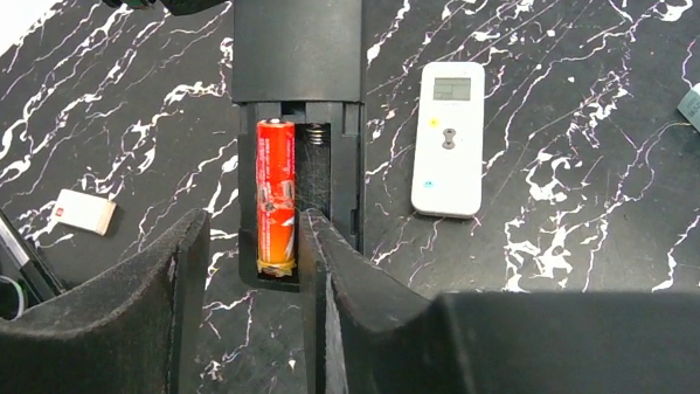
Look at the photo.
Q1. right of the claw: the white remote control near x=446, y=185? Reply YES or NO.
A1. YES.

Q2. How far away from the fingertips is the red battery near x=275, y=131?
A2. Roughly 3.1 cm.

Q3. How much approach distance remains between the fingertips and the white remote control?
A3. Roughly 14.4 cm.

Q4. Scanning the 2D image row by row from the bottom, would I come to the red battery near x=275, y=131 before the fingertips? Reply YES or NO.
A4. NO.

